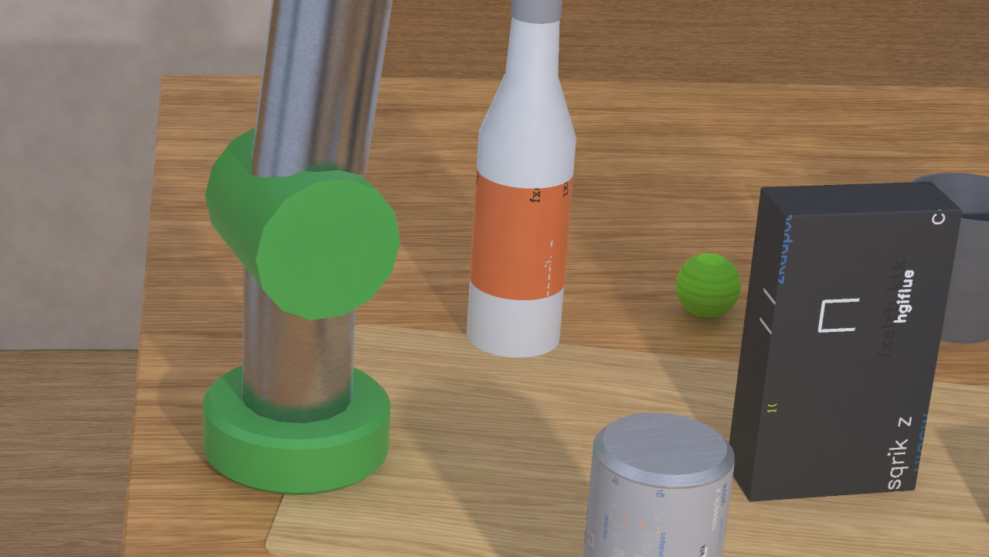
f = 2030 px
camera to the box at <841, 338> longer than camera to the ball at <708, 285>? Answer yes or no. No.
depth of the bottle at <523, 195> Approx. 4.0ft.
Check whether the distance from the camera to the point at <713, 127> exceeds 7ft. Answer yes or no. No.
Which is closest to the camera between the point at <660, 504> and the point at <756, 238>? The point at <660, 504>.
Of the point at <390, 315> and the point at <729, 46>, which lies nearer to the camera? The point at <390, 315>.
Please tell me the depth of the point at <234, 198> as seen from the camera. Approx. 3.5ft.
